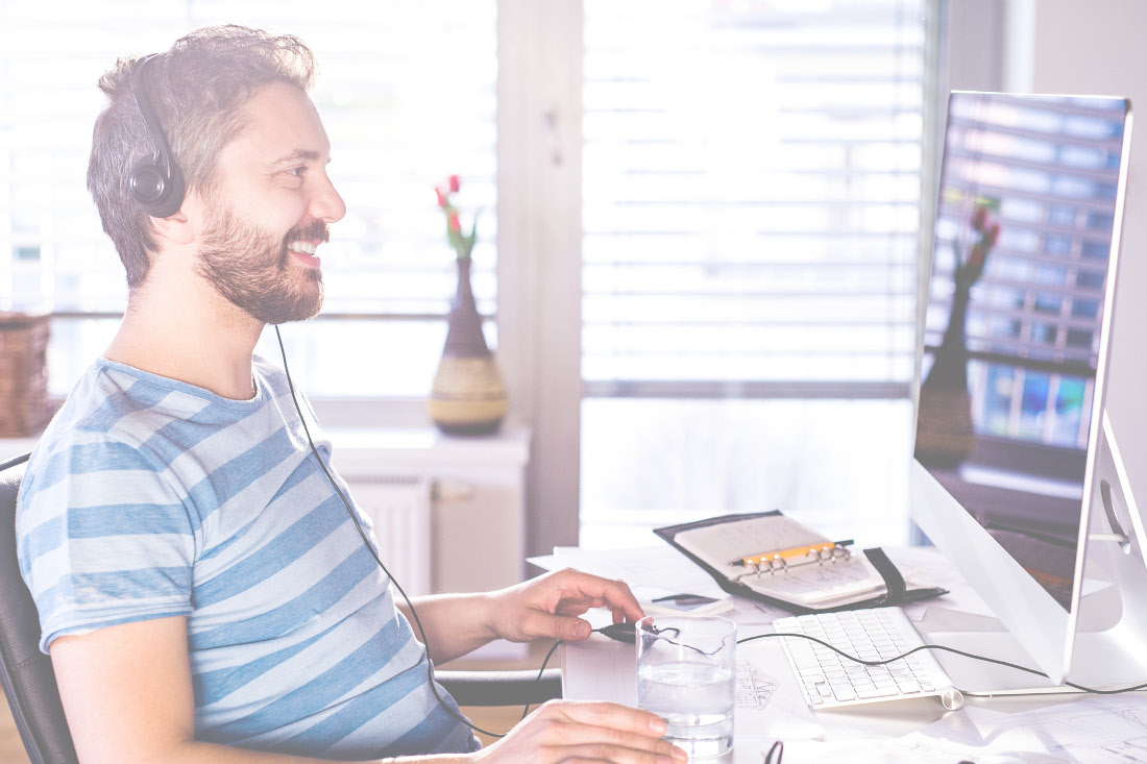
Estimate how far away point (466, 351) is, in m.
2.441
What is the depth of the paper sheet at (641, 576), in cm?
141.5
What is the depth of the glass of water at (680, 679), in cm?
96.1
